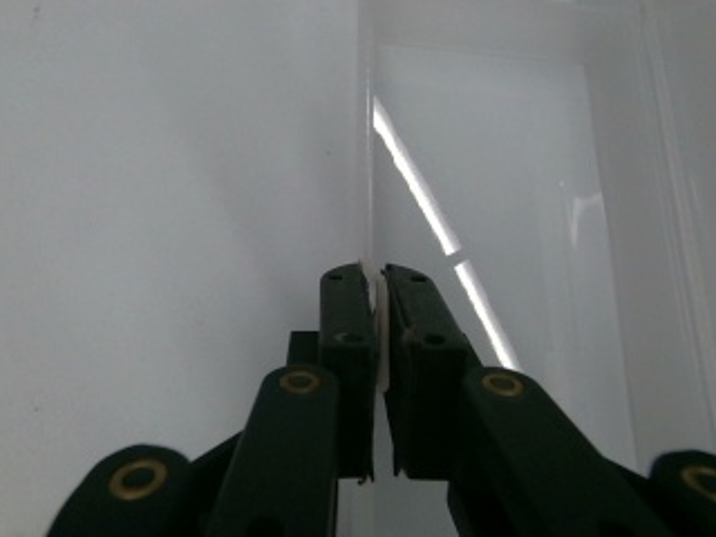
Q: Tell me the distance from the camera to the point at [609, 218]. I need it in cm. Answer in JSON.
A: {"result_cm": 12.2}
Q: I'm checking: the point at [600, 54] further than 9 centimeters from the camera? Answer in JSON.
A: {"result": true}
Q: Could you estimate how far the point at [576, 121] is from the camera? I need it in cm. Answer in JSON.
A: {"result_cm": 13.4}
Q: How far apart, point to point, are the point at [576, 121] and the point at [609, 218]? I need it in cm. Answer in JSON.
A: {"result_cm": 3.0}
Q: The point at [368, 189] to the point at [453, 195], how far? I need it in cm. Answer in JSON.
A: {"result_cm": 2.1}
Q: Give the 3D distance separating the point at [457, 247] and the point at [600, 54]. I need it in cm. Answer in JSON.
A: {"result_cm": 7.6}
